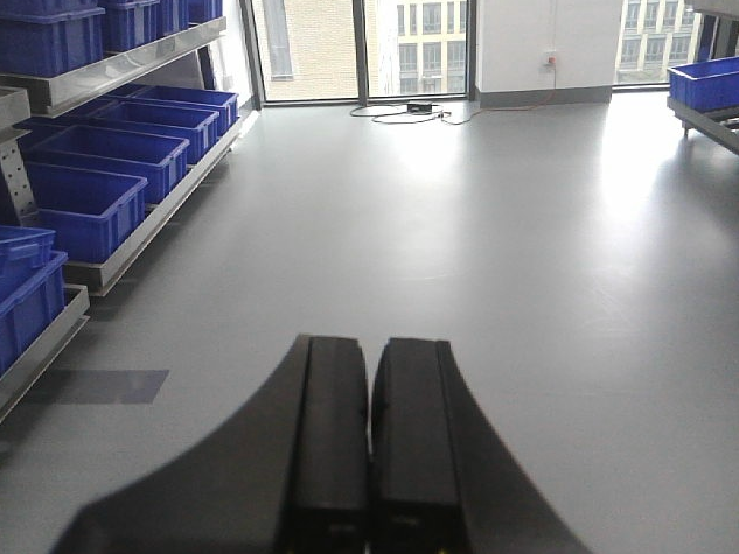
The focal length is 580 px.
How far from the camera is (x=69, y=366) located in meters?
1.675

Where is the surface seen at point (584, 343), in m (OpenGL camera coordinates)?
(0.589, -0.181, -1.618)

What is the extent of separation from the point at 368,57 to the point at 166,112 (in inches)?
79.25

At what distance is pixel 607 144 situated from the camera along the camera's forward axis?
3216 millimetres

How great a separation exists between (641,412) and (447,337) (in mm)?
526

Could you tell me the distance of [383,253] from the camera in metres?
2.196

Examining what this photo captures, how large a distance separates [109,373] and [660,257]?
5.947ft

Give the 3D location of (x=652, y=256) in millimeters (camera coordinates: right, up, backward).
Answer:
(977, 74, -2037)

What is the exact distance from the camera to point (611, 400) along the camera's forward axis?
1.407 metres

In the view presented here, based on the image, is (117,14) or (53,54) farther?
(117,14)

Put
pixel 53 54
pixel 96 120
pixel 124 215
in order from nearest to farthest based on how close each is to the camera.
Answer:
1. pixel 53 54
2. pixel 124 215
3. pixel 96 120

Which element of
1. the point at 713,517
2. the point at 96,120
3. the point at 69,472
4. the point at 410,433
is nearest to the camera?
the point at 410,433

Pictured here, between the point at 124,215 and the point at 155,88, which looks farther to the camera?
the point at 155,88

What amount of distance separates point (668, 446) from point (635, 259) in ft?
2.988

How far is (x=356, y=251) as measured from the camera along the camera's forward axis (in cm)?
223.0

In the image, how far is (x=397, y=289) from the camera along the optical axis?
1950mm

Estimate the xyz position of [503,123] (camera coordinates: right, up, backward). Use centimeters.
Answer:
(87.3, 100.3, -374.5)

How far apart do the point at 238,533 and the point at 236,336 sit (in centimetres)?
174.3

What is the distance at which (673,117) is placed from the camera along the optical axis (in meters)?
3.592

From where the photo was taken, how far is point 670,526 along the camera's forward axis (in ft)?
3.611

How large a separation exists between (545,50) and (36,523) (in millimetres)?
3895

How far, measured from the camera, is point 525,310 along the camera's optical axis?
5.868 feet
